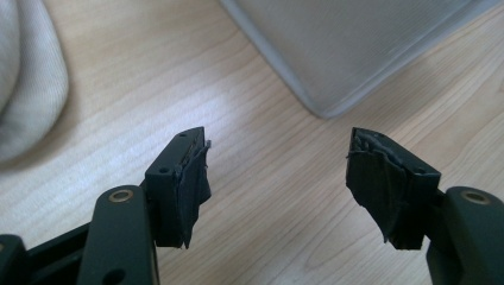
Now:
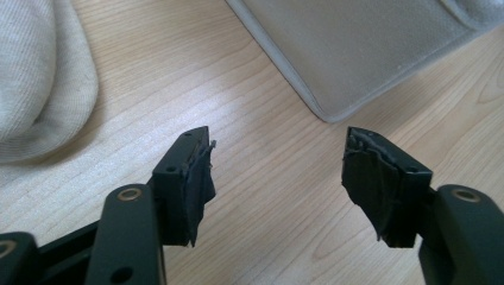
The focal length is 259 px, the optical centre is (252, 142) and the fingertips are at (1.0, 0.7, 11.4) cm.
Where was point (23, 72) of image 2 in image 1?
out of view
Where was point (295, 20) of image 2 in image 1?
[276, 5]
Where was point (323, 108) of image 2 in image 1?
[316, 102]
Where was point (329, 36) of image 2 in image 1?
[312, 20]
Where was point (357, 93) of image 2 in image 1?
[349, 83]
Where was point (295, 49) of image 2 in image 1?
[280, 37]
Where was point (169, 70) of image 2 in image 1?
[147, 66]
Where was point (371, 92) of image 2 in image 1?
[364, 81]
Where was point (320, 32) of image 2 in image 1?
[302, 17]
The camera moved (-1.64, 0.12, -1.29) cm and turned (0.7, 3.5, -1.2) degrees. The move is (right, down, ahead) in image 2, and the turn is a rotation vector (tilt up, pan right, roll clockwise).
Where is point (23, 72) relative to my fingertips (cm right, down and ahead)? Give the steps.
In image 1: out of view, so can't triangulate
Depth by eye ~ 10.0 cm
Right of the camera = (x - centre x) * depth / focal length = (23 - 252) * 10.0 / 259 = -8.8 cm
Down from the camera = (y - centre y) * depth / focal length = (72 - 142) * 10.0 / 259 = -2.7 cm
From the fingertips = (right, down, depth) - fingertips = (-8.8, -2.7, 10.0) - (1.0, 0.7, 11.4) = (-9.8, -3.4, -1.4) cm
Would the fingertips close on that exact spot? no
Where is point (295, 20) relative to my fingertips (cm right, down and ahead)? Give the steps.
In image 1: (276, 5)
Lens distortion: small
Corrected for the turn = (276, 5) rotated by (-0.7, -3.5, 1.2) degrees = (263, 10)
Parallax in x = 263 - 295 = -32 px
Pixels from centre = 263 - 252 = 11 px
Depth = (focal length * move right - pixels from centre * move ahead) / parallax = (259 * (-1.64) - 11 * (-1.29)) / (-32) = (-424.76 - (-14.19)) / (-32) = -410.57 / (-32) = 12.8 cm
Right of the camera = (x - centre x) * depth / focal length = (295 - 252) * 12.8 / 259 = 2.1 cm
Down from the camera = (y - centre y) * depth / focal length = (20 - 142) * 12.8 / 259 = -6.0 cm
From the fingertips = (right, down, depth) - fingertips = (2.1, -6.0, 12.8) - (1.0, 0.7, 11.4) = (1.1, -6.7, 1.4) cm
Would the fingertips close on that exact spot? no
